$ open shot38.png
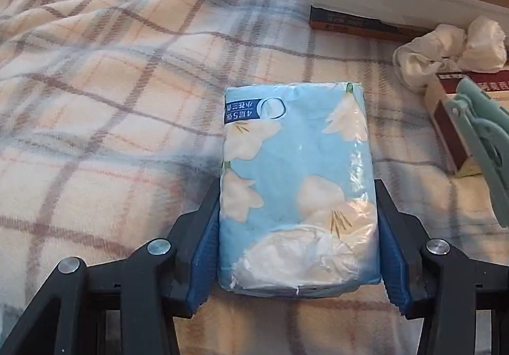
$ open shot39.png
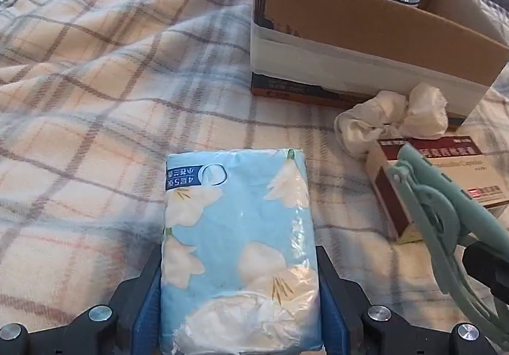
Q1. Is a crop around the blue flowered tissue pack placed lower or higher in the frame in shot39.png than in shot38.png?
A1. lower

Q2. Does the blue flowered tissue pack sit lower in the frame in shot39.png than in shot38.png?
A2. yes

